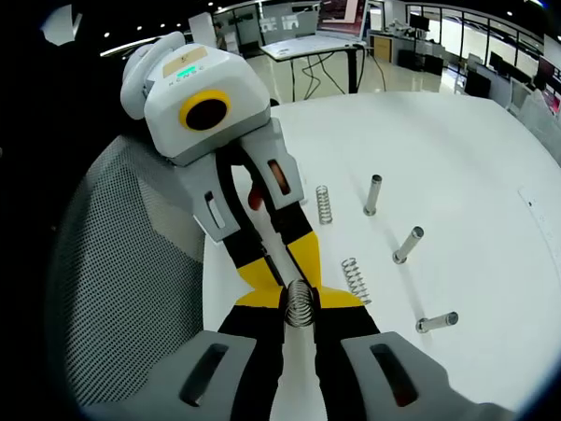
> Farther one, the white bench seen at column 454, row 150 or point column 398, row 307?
white bench seen at column 454, row 150
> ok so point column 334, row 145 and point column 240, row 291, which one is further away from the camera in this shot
point column 334, row 145
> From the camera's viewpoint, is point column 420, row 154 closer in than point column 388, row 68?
yes
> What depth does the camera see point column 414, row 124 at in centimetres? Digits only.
33.5
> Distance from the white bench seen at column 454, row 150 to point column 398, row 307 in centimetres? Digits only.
33.3
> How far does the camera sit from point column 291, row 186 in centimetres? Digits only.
13.2
